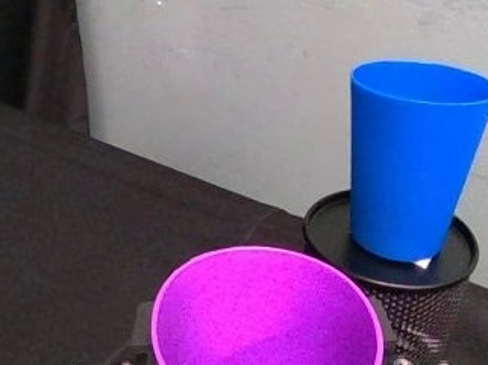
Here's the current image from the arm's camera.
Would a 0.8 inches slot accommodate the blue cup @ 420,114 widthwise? No
